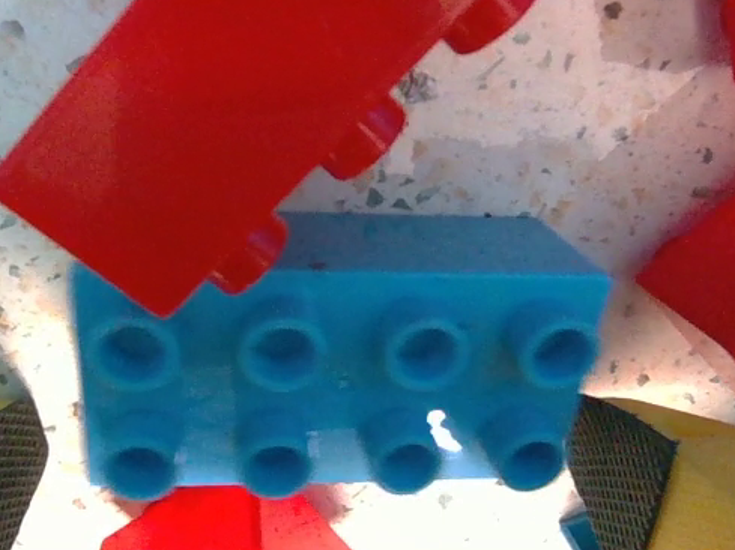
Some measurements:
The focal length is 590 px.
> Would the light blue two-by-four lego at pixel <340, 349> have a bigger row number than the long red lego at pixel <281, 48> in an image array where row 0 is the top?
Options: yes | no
yes
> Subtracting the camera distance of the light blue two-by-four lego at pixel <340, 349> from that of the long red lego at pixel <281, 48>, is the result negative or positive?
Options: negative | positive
negative
